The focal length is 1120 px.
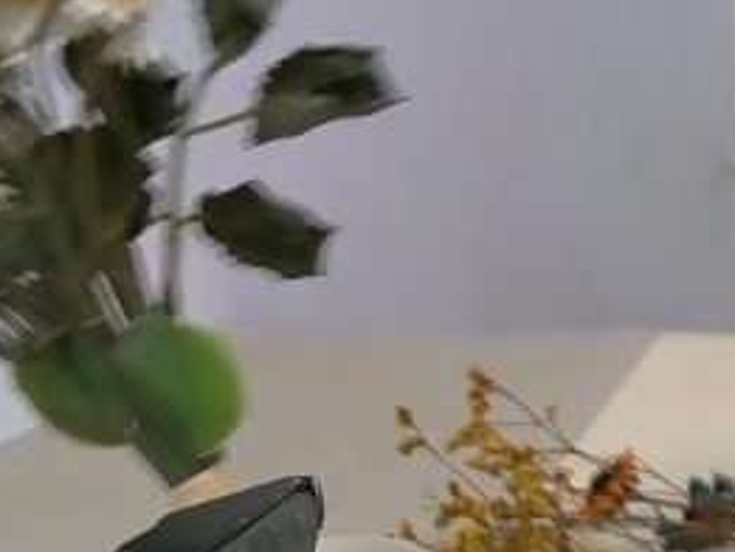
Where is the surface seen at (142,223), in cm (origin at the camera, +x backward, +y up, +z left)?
(-25.8, 1.0, 4.7)

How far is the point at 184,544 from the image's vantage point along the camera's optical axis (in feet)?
0.265

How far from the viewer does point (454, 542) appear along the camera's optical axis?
480 mm

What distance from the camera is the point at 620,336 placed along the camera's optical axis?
0.825 meters

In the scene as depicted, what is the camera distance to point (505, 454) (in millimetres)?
475

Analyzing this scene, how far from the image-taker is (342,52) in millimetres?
280

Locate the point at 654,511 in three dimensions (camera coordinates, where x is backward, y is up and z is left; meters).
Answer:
(-0.509, -0.111, -0.136)

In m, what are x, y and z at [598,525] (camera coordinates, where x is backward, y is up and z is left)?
(-0.476, -0.110, -0.101)

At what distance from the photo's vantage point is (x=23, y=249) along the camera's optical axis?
0.806ft

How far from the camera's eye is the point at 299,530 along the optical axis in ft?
0.317

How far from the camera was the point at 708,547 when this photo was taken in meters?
0.462

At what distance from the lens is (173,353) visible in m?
0.266
